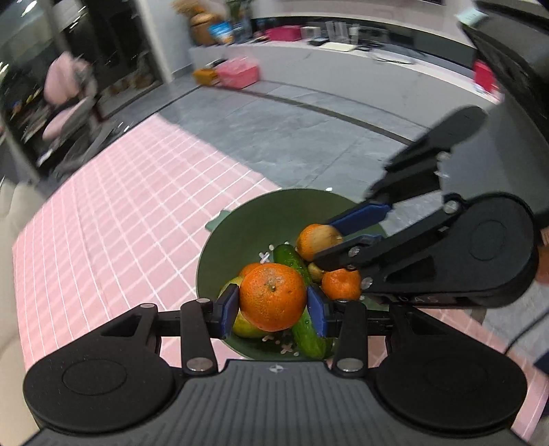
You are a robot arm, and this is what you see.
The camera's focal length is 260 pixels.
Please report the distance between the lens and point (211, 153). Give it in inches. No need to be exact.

The camera is 20 in from point (211, 153).

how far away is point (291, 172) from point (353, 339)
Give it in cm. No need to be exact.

Around 101 cm.

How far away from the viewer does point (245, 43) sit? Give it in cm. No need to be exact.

Depth: 163 cm.

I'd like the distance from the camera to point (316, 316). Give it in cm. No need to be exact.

12 cm.

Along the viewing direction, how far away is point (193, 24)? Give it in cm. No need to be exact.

I'd estimate 165 cm.

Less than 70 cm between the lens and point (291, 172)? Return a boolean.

false

